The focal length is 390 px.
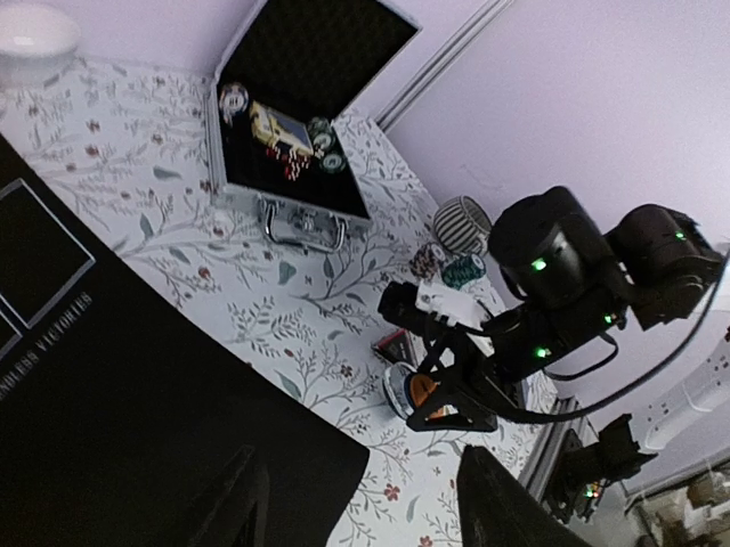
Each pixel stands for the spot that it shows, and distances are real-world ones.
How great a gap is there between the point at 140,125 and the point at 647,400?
3.056 feet

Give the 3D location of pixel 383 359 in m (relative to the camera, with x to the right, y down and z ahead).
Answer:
(0.023, 0.096, 0.403)

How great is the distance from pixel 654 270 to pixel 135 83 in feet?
1.832

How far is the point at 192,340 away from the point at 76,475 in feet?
0.422

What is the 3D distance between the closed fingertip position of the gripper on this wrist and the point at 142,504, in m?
0.184

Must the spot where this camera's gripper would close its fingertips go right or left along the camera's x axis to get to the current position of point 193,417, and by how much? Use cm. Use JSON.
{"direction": "left", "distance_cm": 11.5}

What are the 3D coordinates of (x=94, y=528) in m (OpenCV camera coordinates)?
(-0.155, 0.150, 0.153)

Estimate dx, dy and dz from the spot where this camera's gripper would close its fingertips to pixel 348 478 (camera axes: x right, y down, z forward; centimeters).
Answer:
(-1.1, 11.2, 18.0)

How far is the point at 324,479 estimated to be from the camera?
26.5 centimetres

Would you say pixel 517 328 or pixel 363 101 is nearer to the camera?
pixel 517 328

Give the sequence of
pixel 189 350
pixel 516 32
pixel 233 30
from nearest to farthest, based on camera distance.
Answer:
pixel 189 350 < pixel 233 30 < pixel 516 32

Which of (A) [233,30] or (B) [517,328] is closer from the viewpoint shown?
(B) [517,328]

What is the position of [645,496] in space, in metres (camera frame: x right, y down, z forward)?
(0.618, 0.497, 0.590)

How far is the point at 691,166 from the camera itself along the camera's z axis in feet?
1.615

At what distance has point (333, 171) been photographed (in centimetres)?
52.5

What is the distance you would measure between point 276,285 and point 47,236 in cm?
21.2

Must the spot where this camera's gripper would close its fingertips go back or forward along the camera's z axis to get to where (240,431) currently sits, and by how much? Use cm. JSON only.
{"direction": "forward", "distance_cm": 15.6}

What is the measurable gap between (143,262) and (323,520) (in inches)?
9.67

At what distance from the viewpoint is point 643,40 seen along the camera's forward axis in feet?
1.632

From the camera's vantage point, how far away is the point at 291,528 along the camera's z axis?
230 millimetres

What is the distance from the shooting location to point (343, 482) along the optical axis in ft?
0.884

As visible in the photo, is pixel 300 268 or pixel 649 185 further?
pixel 649 185

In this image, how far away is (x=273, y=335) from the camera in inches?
13.03

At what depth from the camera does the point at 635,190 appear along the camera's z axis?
0.567 metres

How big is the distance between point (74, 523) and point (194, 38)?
0.542 m

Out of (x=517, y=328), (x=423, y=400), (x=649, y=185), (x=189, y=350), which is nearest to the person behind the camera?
(x=189, y=350)

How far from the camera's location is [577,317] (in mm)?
252
